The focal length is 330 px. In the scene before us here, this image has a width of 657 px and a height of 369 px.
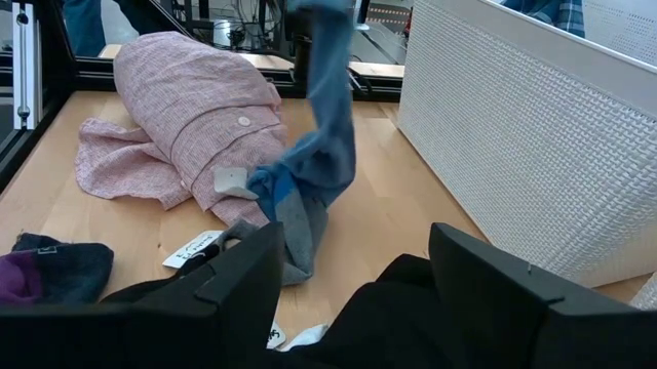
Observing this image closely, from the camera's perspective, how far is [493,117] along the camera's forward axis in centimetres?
33.4

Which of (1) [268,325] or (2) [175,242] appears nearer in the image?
(1) [268,325]

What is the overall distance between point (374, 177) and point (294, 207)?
0.544ft

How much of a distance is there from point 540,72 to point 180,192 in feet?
1.146

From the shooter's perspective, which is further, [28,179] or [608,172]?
[28,179]

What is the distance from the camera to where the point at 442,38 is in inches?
15.19

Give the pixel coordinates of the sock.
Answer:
(320, 134)

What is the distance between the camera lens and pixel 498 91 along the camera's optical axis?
1.053ft

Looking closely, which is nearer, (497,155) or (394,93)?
(497,155)

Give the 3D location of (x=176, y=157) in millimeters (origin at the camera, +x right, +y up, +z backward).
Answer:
(-163, 29, -350)

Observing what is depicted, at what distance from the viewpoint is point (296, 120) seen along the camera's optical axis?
0.509 meters

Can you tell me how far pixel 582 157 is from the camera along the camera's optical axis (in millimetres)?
258

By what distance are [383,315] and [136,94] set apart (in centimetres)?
36.5

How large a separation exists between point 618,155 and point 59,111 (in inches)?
23.83

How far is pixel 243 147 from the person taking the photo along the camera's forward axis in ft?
1.134

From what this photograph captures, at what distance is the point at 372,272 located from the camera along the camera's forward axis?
1.030 feet

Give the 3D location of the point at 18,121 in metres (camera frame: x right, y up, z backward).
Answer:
(-0.372, 0.076, -0.394)

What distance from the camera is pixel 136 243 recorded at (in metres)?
0.292
